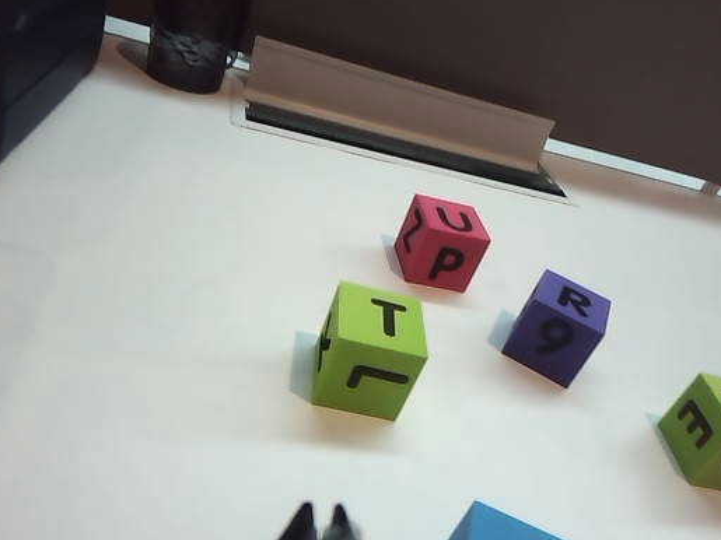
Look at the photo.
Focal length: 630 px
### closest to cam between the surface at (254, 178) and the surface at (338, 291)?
the surface at (338, 291)

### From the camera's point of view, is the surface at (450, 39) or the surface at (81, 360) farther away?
the surface at (450, 39)

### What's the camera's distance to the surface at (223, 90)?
26 in

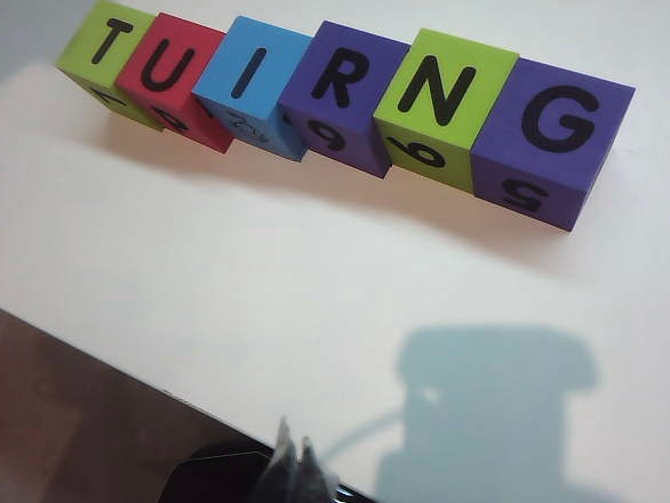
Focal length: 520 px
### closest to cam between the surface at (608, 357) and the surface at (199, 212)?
the surface at (608, 357)

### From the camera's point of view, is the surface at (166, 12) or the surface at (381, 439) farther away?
the surface at (166, 12)

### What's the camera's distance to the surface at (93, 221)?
13 in

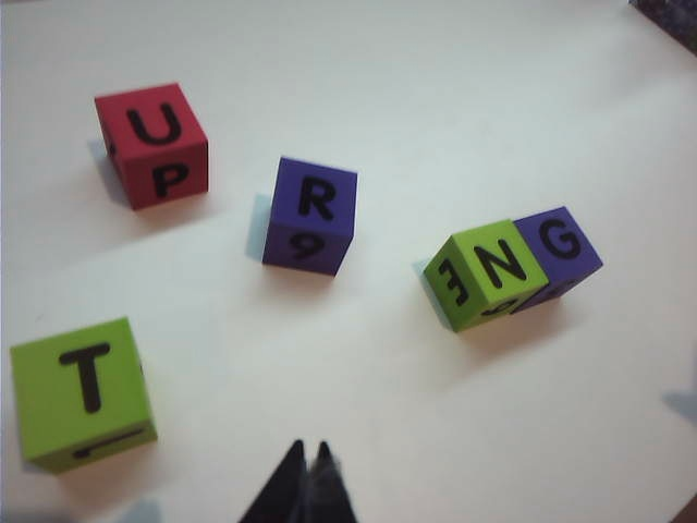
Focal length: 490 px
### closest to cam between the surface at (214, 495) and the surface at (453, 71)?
the surface at (214, 495)

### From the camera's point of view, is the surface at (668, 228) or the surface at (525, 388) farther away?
the surface at (668, 228)

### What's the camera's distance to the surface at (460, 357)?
13 in

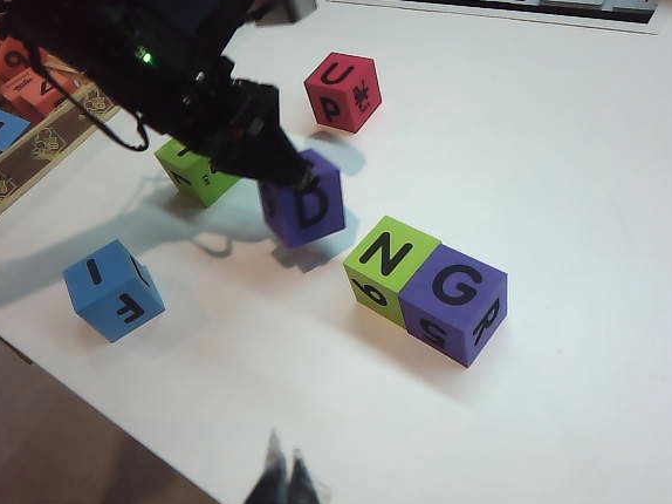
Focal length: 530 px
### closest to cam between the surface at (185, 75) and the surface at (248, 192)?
the surface at (185, 75)

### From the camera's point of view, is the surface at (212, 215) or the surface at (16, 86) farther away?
the surface at (16, 86)

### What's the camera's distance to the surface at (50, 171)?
25 in

